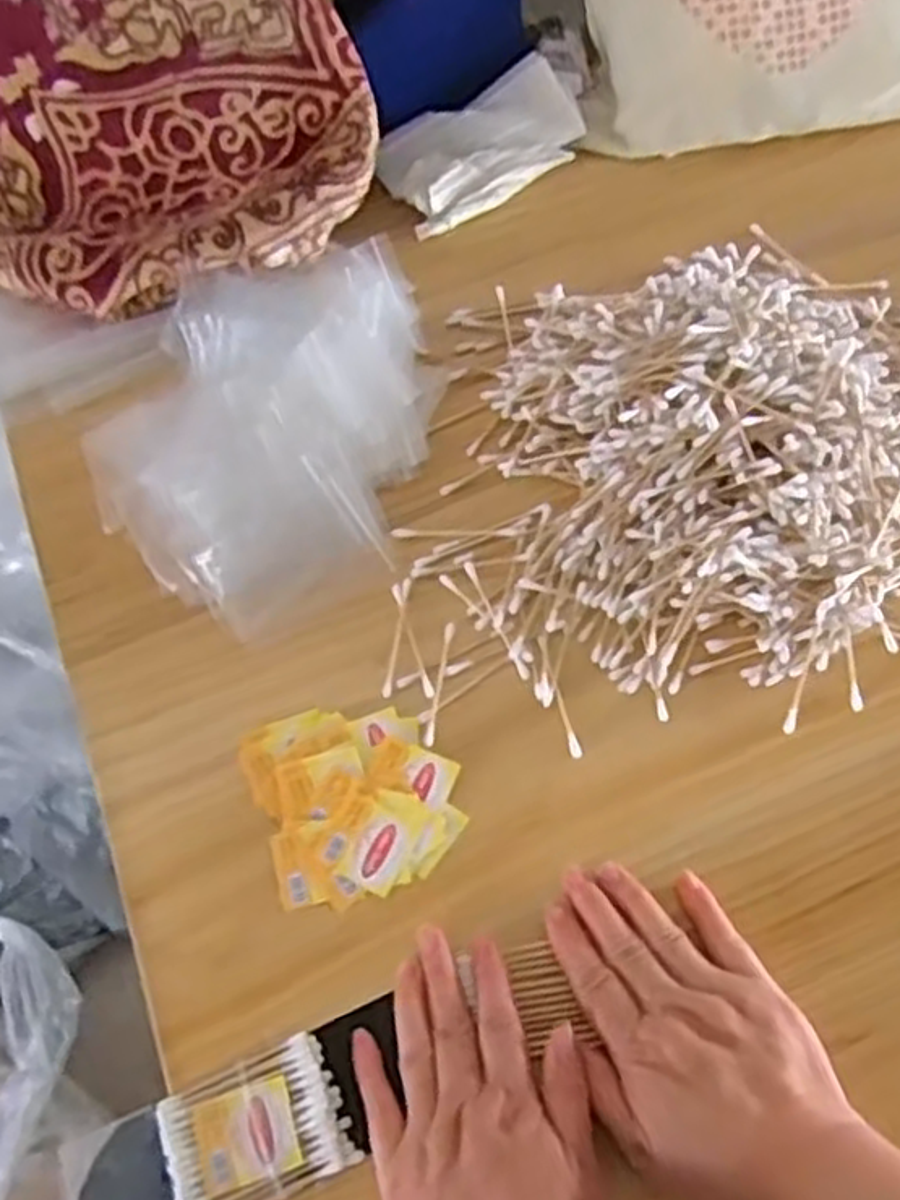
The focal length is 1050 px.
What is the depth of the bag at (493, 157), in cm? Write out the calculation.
Opposite edges: (393, 198), (574, 97)
Actual span ≈ 14.4 cm
Span in the image = √((574 - 393)² + (198 - 97)²) = 207 px
Distance from the camera = focal length · actual span / span in the image = 1050 · 14.4 / 207 = 73.0 cm
